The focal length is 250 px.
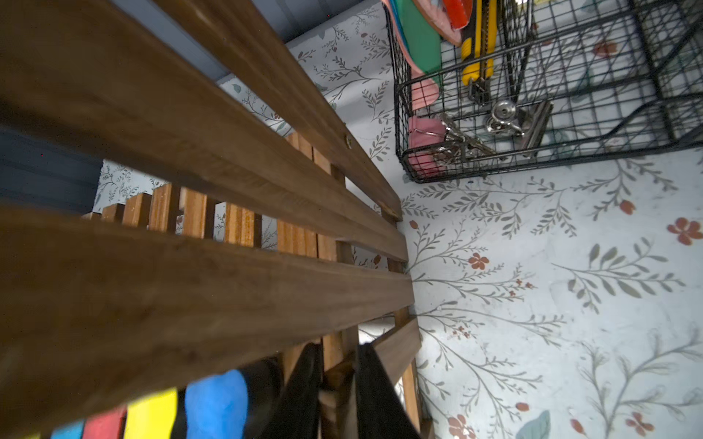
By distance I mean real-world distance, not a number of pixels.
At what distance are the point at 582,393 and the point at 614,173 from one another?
0.518 ft

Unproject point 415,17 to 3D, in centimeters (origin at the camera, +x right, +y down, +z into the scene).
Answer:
(6.6, -16.1, 21.5)

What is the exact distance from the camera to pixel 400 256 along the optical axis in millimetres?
212

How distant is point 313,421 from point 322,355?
0.022 m

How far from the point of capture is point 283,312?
67 mm

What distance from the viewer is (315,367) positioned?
0.081 m

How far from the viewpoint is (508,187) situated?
226 mm

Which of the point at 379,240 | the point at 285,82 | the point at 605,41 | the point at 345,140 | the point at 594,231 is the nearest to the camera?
the point at 285,82

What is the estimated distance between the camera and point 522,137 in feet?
0.724

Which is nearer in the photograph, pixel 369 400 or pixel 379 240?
pixel 369 400

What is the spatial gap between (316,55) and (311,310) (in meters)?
0.394

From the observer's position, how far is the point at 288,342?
6.7 centimetres

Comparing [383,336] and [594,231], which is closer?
[383,336]

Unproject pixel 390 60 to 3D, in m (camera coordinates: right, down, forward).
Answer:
(0.064, -0.183, 0.313)

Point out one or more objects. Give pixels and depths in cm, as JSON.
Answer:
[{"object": "blue eraser", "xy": [216, 402], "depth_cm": 10.2}]

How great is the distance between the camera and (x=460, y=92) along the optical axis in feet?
0.849

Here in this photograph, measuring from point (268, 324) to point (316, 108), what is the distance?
86 mm

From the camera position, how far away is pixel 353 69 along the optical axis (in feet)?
1.108
